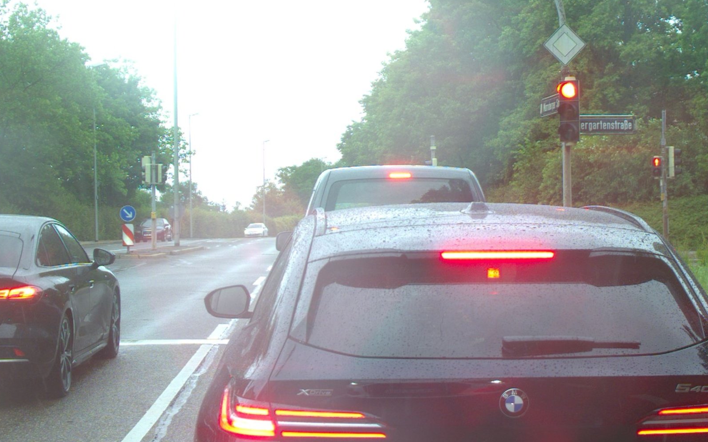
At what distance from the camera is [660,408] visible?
4.13 metres

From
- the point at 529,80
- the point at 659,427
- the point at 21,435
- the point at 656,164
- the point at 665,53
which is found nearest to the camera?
the point at 659,427

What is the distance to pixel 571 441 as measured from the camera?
4145 mm

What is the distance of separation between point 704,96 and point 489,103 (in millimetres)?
10370

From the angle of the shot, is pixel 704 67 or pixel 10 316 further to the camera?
pixel 704 67

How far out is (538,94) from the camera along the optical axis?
217 ft

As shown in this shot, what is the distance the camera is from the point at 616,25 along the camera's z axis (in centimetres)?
5775

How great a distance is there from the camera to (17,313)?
36.6 feet

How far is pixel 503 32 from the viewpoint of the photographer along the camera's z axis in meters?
66.5

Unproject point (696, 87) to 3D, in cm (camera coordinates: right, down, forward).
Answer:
(1291, -501, 5716)

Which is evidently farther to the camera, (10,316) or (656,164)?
(656,164)

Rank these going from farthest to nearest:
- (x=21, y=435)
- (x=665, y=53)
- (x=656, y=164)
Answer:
(x=665, y=53) → (x=656, y=164) → (x=21, y=435)

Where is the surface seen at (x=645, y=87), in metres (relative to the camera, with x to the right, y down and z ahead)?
(11.25, -5.12, 58.50)

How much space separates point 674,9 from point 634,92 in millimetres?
7219

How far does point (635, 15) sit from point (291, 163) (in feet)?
157

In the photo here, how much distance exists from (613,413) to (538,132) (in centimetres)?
5450

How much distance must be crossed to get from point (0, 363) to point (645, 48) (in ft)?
158

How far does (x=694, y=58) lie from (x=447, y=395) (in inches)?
2179

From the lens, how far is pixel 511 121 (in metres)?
66.2

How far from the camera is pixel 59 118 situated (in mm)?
79709

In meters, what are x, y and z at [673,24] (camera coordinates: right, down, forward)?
(12.92, -7.90, 61.24)

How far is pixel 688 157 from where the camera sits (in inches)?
1655

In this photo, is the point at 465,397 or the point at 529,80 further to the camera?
the point at 529,80
